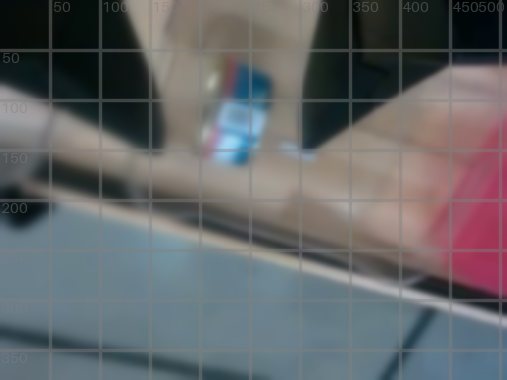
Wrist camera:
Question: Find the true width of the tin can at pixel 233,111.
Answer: I'd say 4.4 cm.

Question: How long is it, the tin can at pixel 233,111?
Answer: Around 7.6 cm, longest side.

